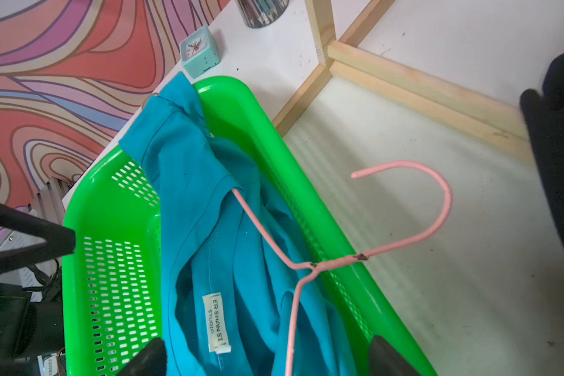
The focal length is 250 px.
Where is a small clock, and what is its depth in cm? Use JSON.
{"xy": [198, 48], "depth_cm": 42.2}
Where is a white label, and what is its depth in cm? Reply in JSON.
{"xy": [218, 341], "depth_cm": 18.9}
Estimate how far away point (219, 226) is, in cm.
23.8
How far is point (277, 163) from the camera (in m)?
0.213
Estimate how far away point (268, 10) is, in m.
0.395
